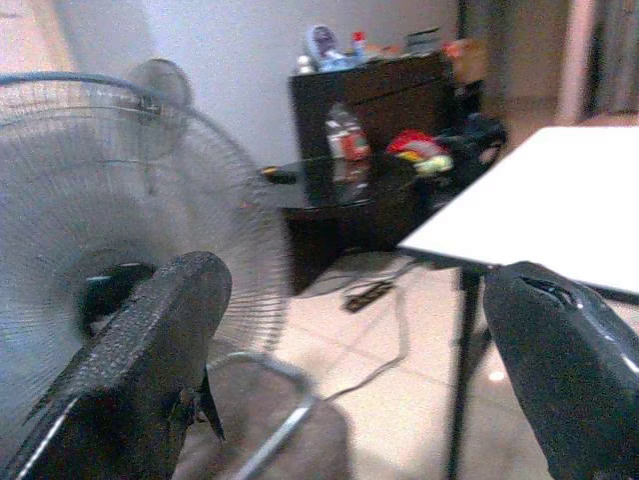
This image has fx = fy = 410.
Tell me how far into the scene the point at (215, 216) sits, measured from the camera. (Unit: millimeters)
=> 372
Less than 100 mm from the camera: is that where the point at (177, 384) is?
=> Yes.
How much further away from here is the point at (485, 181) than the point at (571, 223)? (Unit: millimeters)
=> 197
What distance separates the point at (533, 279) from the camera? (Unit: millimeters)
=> 81
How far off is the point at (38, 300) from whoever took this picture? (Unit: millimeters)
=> 285
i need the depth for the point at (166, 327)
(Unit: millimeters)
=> 66
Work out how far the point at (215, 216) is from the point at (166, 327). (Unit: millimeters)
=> 317
